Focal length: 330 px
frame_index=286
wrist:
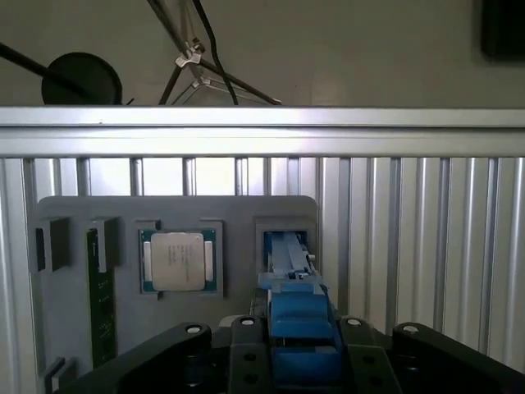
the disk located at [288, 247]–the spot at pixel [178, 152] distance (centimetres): 11.6
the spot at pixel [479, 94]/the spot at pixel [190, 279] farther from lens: spot at pixel [479, 94]
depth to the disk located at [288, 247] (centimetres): 19.3
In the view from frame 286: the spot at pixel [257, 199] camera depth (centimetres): 24.0
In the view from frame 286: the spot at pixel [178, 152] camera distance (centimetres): 24.8
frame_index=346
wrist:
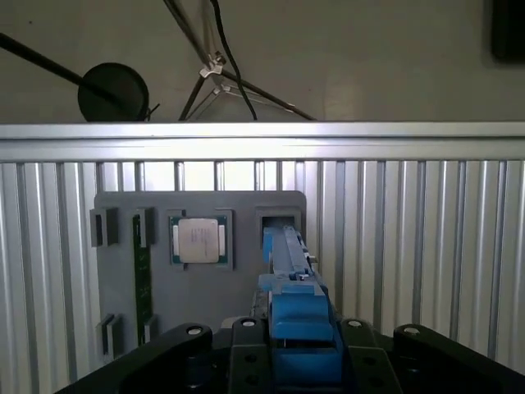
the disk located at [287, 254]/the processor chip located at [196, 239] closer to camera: disk
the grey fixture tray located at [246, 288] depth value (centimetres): 31.7
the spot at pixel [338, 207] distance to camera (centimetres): 32.9
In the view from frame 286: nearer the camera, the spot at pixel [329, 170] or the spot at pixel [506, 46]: spot at pixel [329, 170]
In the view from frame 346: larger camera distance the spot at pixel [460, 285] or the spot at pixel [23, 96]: spot at pixel [23, 96]
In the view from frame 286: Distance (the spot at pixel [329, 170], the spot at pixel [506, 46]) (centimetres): 116.0
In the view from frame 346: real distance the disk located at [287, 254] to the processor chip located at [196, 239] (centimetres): 14.2
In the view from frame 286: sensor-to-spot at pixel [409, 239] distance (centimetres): 26.6
